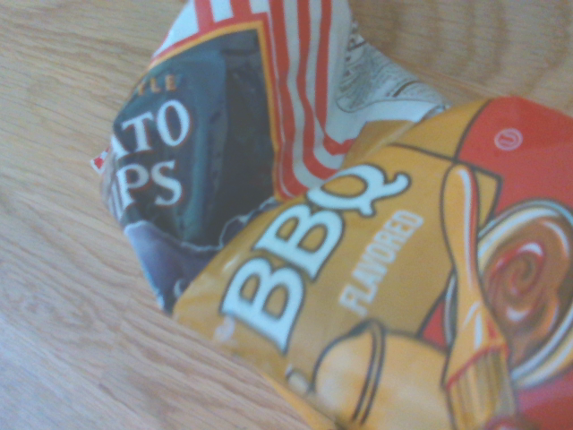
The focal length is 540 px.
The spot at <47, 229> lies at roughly 8.6 in from the camera.
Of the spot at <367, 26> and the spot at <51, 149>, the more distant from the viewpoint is the spot at <51, 149>.
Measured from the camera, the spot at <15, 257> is 8.9 in away.
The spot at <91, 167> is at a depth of 8.2 in.
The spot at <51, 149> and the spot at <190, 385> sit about 4.2 in from each other.
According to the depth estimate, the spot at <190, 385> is 7.6 in from the camera.
